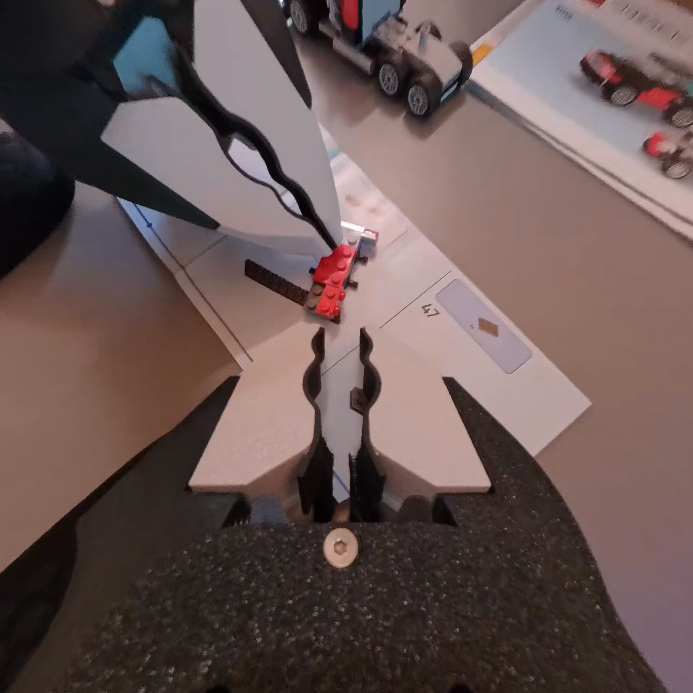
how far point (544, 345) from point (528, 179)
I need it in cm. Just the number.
9.9
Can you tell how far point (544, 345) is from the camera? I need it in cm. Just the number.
14.9
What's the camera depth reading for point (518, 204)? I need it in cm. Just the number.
16.7
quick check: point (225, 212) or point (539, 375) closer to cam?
point (225, 212)
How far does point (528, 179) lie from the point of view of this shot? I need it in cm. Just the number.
16.9
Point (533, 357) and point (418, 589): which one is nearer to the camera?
point (418, 589)
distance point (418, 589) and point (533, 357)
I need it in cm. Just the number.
13.7
